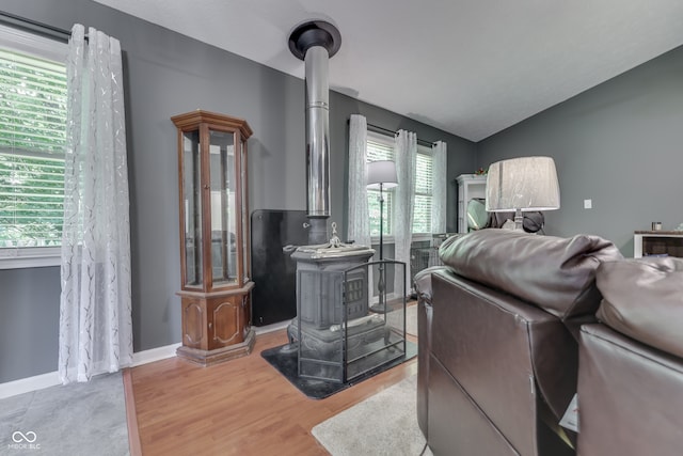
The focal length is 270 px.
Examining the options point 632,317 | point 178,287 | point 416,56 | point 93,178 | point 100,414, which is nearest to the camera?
point 632,317

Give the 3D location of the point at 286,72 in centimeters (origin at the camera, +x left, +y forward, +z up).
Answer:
(56, 273, 158)

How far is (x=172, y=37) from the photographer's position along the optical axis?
2.16 metres

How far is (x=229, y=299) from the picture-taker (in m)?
2.13

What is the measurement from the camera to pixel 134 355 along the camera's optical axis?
202 centimetres

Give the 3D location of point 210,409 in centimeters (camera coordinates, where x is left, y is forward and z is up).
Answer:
(75, 154, -104)

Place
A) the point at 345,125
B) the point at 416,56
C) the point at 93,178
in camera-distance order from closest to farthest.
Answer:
the point at 93,178
the point at 416,56
the point at 345,125

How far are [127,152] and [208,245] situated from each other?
903mm

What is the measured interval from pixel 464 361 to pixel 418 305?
0.43 meters

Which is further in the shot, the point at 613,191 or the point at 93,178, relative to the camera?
the point at 613,191

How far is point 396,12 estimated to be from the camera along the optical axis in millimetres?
2172

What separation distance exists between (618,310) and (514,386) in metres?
0.31

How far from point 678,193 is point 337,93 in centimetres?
405

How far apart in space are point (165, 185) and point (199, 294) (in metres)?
0.91

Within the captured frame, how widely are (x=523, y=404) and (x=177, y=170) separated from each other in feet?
8.22

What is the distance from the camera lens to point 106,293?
183 cm

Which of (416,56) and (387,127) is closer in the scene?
(416,56)

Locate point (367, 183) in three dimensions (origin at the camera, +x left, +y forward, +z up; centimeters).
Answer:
(-29, 302, 50)

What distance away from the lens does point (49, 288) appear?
1774 mm

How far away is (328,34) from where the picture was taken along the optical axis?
2266 millimetres

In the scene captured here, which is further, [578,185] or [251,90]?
[578,185]

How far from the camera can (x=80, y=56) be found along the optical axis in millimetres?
1750

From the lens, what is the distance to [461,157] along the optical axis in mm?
4785
